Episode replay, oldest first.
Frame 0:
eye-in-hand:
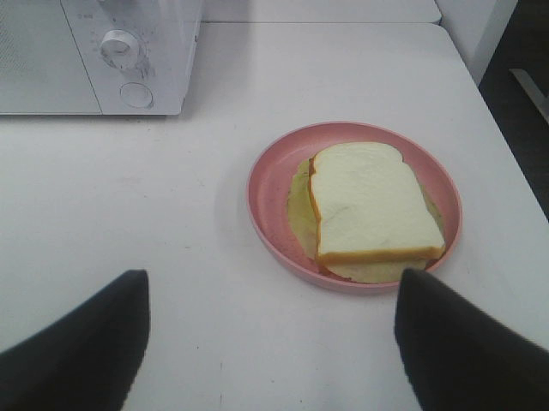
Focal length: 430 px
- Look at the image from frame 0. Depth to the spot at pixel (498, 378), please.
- 7.4 cm.
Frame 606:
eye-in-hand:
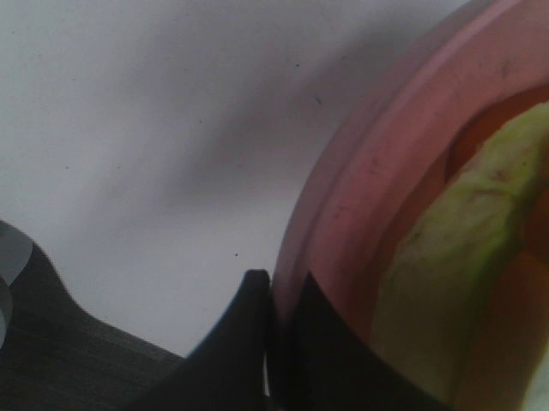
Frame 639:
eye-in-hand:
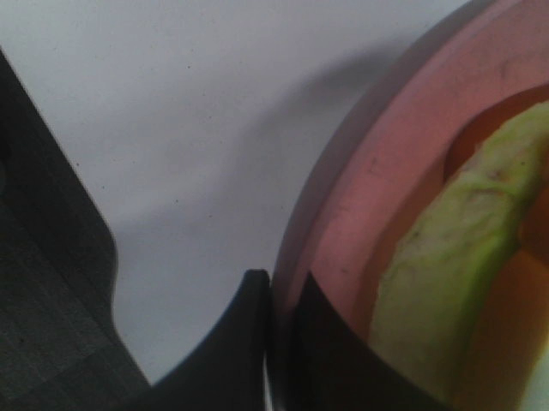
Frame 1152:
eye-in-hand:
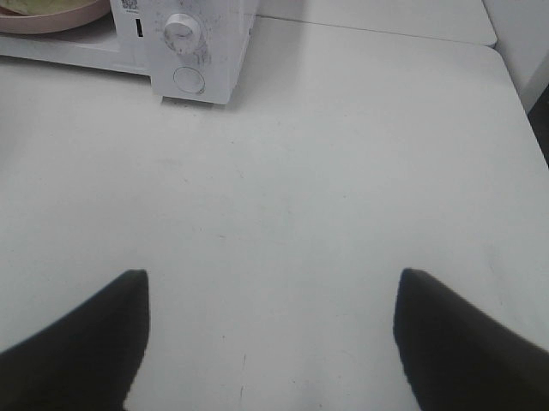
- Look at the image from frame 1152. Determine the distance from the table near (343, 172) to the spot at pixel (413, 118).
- 14.3 cm.
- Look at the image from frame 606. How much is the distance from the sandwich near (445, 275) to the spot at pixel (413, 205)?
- 2.2 cm.
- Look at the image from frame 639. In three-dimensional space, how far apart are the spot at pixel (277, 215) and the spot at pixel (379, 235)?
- 13.3 cm.
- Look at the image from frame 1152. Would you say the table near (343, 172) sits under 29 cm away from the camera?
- No.
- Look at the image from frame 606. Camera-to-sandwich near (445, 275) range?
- 12.3 cm.
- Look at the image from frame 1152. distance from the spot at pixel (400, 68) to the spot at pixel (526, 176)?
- 23.0 cm.
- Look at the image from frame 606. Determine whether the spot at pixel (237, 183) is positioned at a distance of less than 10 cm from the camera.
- No.
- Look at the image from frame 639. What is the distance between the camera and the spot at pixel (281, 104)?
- 24.4 cm.
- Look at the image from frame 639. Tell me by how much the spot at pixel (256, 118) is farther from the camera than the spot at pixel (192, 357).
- 16.5 cm.
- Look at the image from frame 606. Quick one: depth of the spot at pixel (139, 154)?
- 20.6 cm.
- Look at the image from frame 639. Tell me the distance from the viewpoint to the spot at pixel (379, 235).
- 13.4 cm.
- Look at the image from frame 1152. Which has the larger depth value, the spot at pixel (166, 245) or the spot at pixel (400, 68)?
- The spot at pixel (400, 68).
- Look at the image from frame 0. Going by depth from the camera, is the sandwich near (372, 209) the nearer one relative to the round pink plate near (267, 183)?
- Yes.
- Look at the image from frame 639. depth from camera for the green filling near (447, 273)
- 13.0 cm.
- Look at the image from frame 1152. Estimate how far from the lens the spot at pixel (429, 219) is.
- 45.2 cm.
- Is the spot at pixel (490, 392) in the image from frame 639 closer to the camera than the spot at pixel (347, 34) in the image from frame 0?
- Yes.
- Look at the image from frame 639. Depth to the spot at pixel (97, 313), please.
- 106.3 cm.
